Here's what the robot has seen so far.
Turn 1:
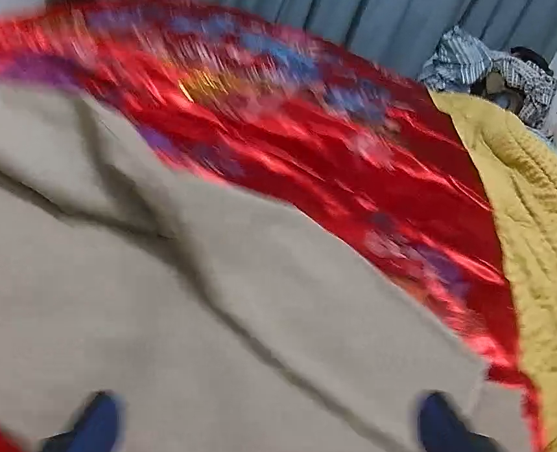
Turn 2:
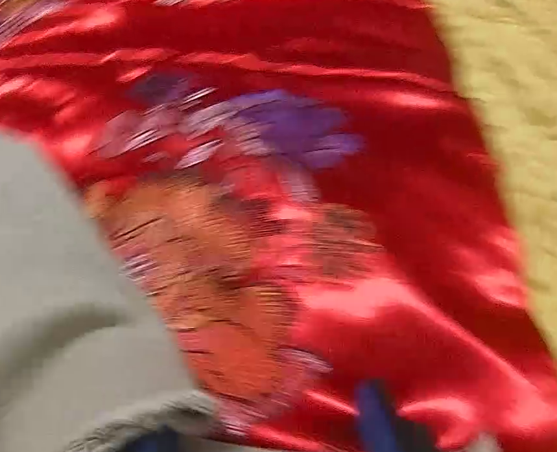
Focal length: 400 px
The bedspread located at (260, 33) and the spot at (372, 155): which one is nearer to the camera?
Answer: spot at (372, 155)
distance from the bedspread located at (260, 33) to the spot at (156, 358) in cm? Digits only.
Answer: 22.0
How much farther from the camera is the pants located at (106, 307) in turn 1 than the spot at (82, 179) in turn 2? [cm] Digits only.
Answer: 8.9
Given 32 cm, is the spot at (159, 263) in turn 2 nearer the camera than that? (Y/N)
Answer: Y
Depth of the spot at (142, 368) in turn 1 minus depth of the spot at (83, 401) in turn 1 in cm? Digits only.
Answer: 3.2
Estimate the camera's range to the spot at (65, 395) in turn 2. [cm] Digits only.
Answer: 9.2
